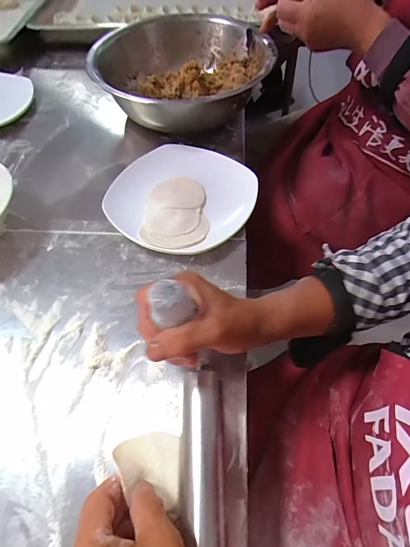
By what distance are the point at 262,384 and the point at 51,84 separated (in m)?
0.64

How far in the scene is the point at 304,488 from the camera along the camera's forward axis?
0.31 m

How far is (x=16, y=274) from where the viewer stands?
0.38 meters

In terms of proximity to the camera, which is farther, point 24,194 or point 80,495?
point 24,194

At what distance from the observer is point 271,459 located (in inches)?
13.76

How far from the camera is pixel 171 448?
0.27 metres

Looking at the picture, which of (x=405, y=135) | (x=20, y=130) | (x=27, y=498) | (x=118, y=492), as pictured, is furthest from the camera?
(x=20, y=130)

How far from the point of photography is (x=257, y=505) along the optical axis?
0.32 metres

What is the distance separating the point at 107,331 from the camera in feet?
1.08

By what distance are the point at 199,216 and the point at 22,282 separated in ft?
0.72

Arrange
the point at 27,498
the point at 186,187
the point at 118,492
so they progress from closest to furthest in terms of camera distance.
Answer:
the point at 118,492, the point at 27,498, the point at 186,187

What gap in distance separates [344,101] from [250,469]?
0.60 meters

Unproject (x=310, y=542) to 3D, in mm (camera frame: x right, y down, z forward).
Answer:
(93, 236, 284)

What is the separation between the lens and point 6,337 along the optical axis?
32.9cm

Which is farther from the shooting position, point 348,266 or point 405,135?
point 405,135

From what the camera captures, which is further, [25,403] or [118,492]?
[25,403]

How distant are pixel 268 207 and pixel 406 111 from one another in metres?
0.23

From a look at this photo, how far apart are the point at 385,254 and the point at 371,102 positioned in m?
0.32

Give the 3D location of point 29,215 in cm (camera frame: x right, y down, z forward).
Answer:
(-23.1, -7.6, 42.6)

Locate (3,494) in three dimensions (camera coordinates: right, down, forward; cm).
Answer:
(-16.2, 17.7, 26.0)

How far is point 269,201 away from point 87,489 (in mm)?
472

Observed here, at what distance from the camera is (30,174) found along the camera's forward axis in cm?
47.6

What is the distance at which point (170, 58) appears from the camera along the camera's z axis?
0.60 m
